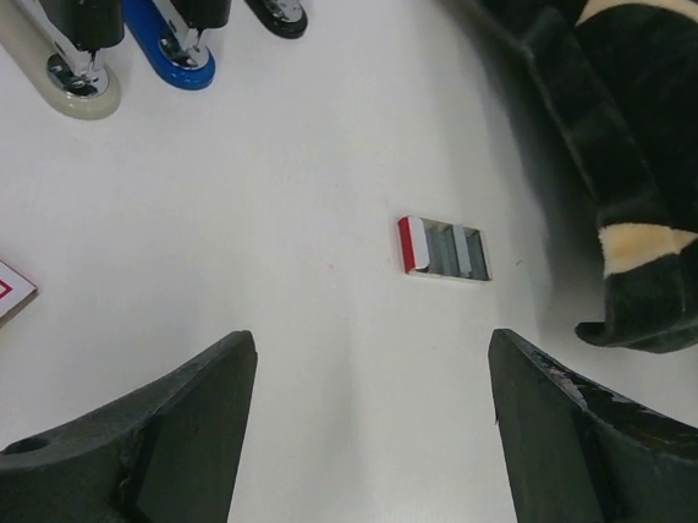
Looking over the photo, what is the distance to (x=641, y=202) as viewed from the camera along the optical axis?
1.135 ft

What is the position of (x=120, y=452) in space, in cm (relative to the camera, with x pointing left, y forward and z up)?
(3.1, 7.2, -2.6)

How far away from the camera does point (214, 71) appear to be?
1.066 feet

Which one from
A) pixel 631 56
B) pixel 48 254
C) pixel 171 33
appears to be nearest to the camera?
pixel 48 254

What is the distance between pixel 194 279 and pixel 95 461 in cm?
21.2

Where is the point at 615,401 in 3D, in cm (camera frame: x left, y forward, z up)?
(-4.7, 8.9, -2.4)

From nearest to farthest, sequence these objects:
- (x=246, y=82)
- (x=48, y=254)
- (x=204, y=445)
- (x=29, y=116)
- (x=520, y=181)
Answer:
(x=204, y=445) → (x=48, y=254) → (x=29, y=116) → (x=246, y=82) → (x=520, y=181)

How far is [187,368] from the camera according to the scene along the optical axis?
110 mm

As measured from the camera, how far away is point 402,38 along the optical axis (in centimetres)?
44.2

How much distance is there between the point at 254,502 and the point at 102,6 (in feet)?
0.76

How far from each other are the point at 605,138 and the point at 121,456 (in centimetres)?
38.5

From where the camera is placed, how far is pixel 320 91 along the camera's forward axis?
37.1 centimetres

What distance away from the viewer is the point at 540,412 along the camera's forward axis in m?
0.10

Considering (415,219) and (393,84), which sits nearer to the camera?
(415,219)

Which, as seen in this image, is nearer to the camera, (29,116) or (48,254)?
(48,254)

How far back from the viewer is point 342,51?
15.68 inches

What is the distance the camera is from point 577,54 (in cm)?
40.0

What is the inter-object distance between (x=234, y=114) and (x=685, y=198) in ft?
0.95

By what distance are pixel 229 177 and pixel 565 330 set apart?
273mm

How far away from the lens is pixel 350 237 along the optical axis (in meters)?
0.33

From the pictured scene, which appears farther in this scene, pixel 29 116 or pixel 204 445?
pixel 29 116

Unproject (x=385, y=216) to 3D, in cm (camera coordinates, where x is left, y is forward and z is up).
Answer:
(-2.5, 35.4, 3.0)

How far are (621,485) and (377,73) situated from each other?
38.4 cm
